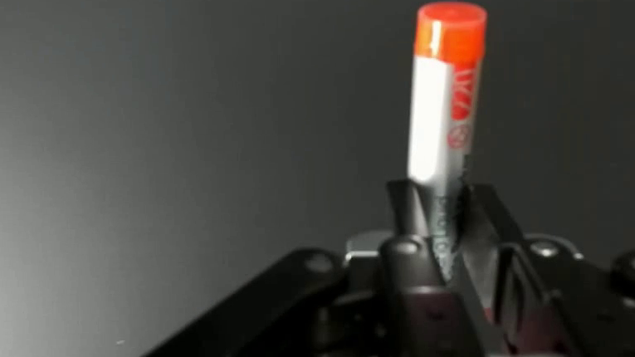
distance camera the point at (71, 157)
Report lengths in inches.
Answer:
10.7 inches
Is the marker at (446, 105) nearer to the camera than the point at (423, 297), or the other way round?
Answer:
The point at (423, 297)
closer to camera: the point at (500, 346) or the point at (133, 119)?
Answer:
The point at (500, 346)
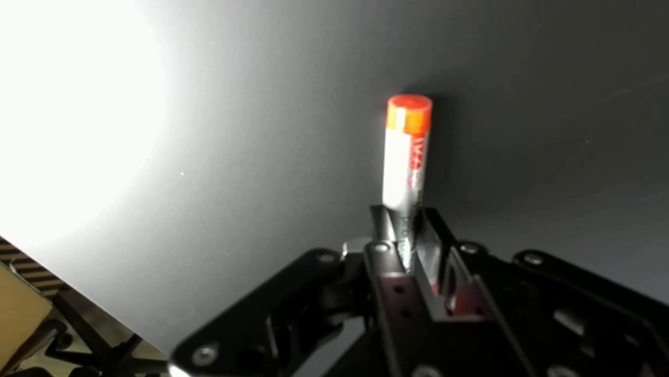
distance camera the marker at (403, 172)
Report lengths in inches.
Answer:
6.1 inches
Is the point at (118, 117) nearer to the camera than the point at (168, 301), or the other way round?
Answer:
The point at (118, 117)
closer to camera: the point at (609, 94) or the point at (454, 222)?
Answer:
The point at (609, 94)
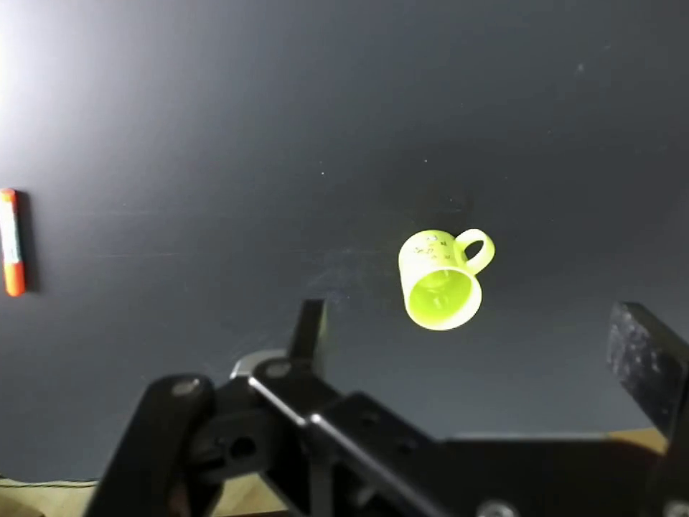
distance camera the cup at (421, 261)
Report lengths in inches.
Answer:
23.9 inches
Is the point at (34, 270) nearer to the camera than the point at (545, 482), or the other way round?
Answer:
The point at (545, 482)
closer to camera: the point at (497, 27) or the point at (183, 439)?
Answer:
The point at (183, 439)
